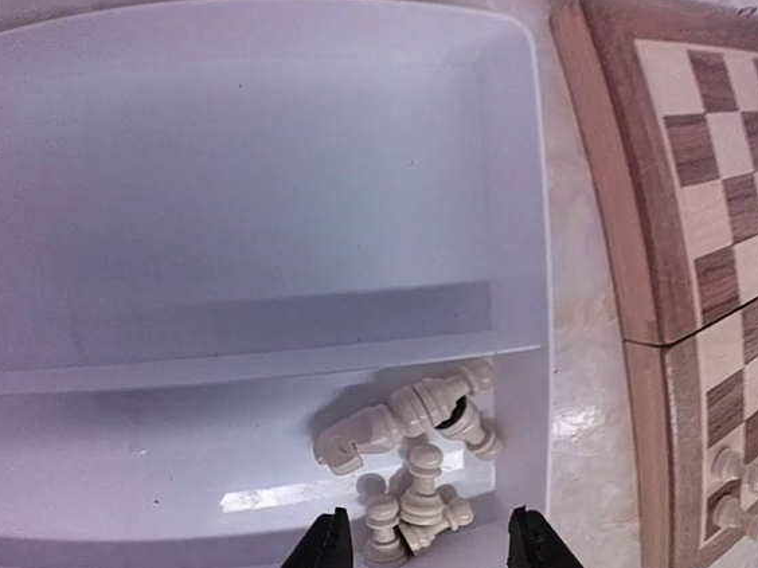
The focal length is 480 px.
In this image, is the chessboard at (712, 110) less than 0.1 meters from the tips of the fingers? nope
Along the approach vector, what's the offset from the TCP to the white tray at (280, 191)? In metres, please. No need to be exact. approx. 0.08 meters
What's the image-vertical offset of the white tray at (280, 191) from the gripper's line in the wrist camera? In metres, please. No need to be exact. up 0.05 meters
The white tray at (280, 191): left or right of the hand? left
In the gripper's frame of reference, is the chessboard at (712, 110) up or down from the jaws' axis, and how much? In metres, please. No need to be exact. up 0.09 meters
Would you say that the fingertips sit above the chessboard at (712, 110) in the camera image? nope
